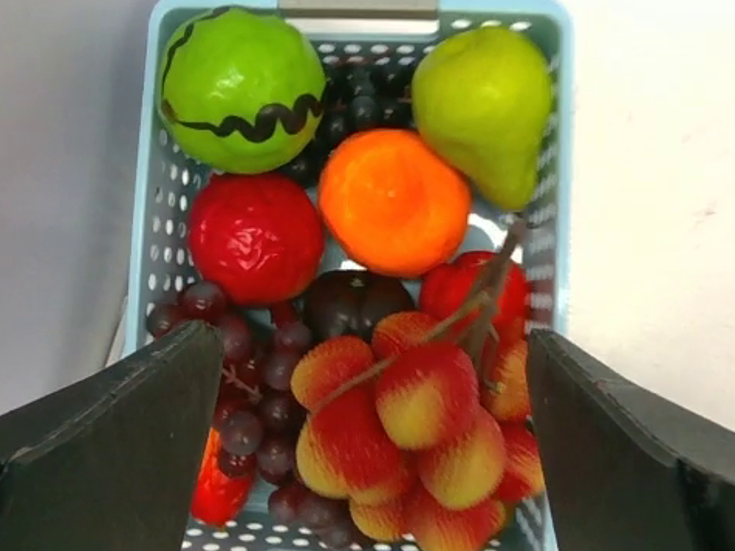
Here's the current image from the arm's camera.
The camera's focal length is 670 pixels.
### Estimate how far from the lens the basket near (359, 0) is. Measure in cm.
32.6 cm

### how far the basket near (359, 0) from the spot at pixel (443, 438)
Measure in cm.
21.3 cm

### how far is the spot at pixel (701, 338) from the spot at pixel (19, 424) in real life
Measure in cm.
38.2 cm

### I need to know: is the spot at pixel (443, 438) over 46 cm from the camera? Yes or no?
No

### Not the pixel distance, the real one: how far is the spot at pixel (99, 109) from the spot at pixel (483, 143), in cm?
20.3 cm

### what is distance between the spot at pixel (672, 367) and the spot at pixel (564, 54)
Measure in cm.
19.4 cm

